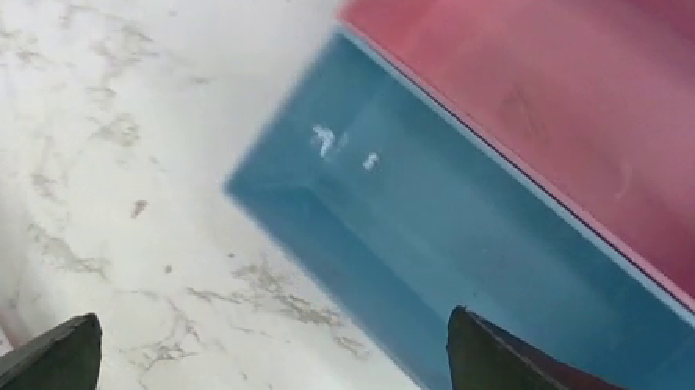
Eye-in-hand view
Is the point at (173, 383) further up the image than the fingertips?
No.
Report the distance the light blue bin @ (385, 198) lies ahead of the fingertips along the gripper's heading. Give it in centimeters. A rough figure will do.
That'd be 12 centimeters.
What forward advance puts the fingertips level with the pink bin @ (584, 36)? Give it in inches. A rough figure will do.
About 5 inches.
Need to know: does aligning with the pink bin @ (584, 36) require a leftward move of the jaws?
No.
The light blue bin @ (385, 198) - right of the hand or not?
Yes.
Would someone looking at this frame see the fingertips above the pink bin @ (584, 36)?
No.
